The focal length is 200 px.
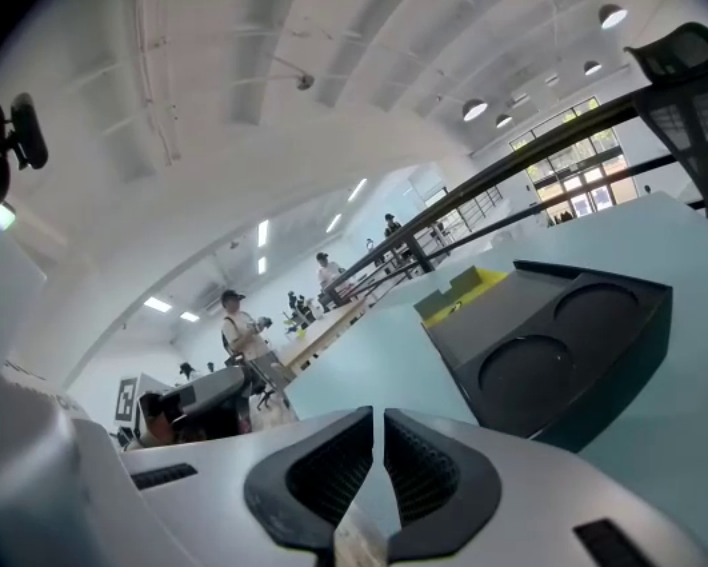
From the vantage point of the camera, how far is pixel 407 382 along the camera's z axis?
32.9 cm

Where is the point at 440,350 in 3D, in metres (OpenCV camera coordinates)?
(0.107, 0.082, 0.226)

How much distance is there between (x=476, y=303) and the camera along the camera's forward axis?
274 mm

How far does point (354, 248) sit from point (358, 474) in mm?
5690

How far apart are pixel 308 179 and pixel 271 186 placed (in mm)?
553

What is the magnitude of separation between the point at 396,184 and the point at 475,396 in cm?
622.9

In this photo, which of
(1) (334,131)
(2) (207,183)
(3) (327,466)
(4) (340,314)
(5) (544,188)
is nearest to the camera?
(3) (327,466)

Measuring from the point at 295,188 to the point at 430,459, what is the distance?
3034mm

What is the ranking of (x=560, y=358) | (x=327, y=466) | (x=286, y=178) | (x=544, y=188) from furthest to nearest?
(x=544, y=188)
(x=286, y=178)
(x=560, y=358)
(x=327, y=466)

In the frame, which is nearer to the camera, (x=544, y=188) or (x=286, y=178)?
(x=286, y=178)

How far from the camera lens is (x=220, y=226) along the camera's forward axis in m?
2.08

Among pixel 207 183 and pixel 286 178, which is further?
pixel 286 178

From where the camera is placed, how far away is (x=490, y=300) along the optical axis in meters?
0.25

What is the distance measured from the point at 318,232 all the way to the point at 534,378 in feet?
18.24

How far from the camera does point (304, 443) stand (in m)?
0.06

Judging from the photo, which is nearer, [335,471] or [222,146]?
[335,471]

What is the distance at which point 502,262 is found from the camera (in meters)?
0.49

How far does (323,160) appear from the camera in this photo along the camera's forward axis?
2912mm

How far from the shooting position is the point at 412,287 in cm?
89.4

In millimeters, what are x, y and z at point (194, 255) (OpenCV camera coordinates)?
(-1703, -331, 1900)

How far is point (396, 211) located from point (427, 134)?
219.5 centimetres

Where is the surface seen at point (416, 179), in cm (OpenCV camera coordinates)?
(169.4, -297.3, 526.1)

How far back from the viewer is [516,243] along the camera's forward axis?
1.777ft
